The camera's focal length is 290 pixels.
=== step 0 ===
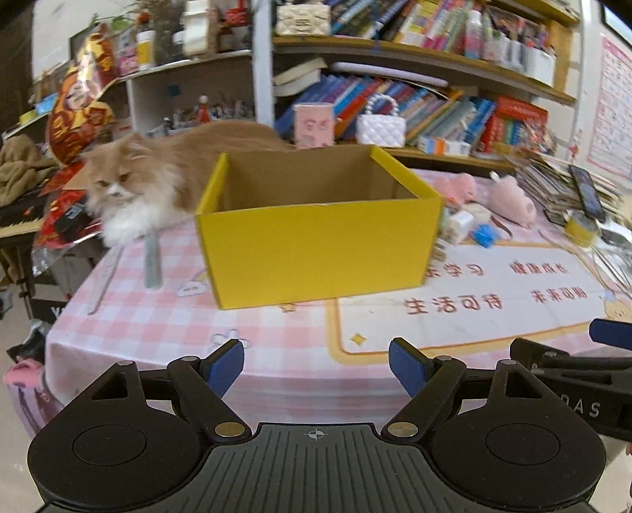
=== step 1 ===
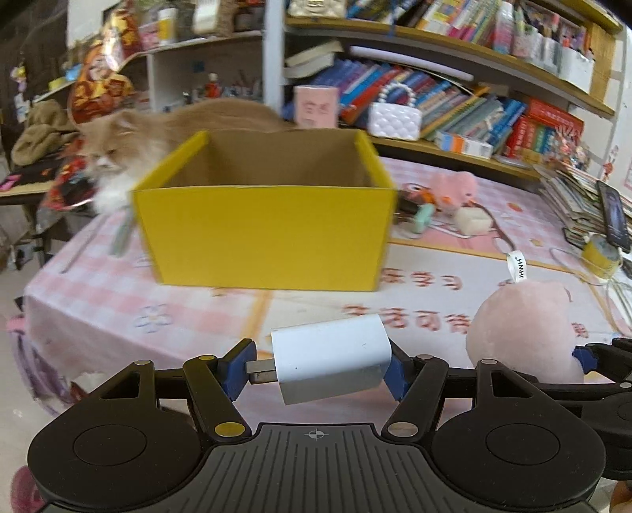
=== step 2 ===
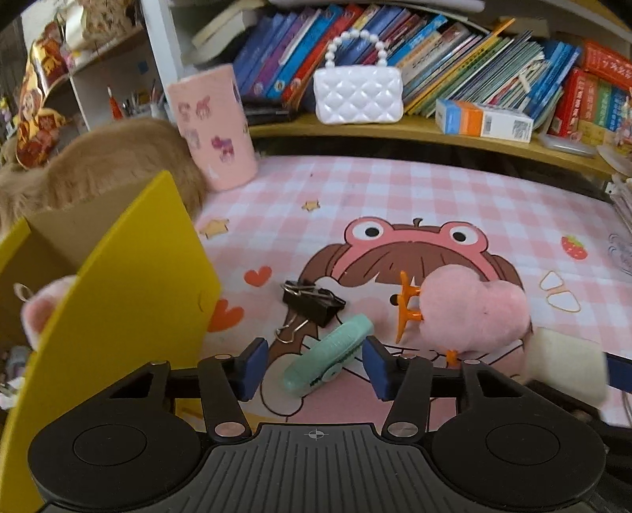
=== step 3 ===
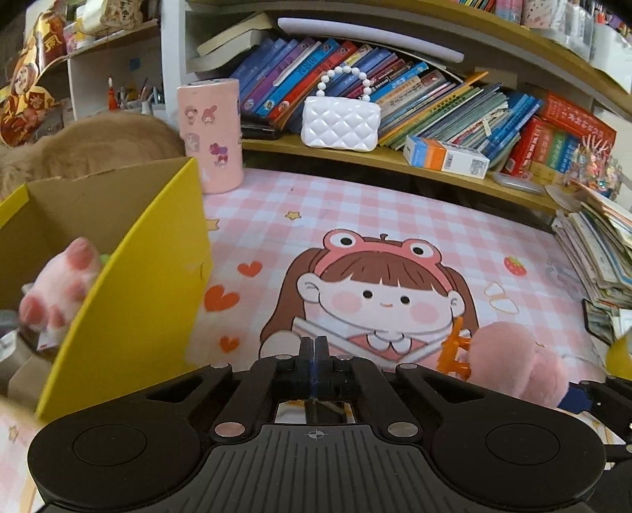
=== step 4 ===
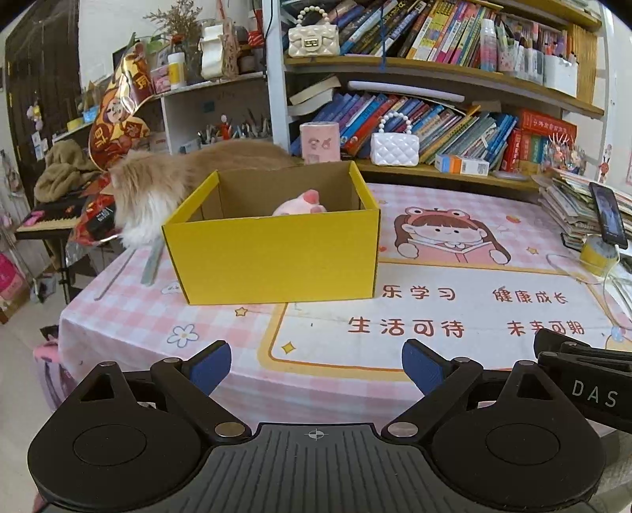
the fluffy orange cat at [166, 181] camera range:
0.491 m
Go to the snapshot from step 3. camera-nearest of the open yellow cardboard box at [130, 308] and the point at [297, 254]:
The open yellow cardboard box at [130, 308]
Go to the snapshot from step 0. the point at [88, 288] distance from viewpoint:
0.330 m
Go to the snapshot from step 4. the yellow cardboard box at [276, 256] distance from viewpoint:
0.308 m
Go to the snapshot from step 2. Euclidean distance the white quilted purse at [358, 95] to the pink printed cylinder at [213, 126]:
0.197 m
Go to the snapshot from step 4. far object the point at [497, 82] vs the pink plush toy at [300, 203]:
The point at [497, 82]
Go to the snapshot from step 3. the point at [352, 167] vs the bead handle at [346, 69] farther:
The point at [352, 167]
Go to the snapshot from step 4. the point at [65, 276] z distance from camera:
1.016 m
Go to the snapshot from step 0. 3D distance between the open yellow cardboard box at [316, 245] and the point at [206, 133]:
0.384 m
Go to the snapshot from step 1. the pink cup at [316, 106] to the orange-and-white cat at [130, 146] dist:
0.351 m
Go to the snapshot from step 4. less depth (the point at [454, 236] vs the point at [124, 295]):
The point at [124, 295]
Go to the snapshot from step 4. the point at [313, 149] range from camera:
0.599 m
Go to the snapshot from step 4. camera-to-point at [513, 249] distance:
0.446 m
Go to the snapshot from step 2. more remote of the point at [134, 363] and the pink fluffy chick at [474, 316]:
The pink fluffy chick at [474, 316]
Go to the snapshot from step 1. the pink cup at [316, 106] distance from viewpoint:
0.512 m
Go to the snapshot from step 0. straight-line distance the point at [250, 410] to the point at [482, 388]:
0.248 m
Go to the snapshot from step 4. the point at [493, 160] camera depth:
0.689 m
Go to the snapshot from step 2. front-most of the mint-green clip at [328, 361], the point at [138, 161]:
The mint-green clip at [328, 361]
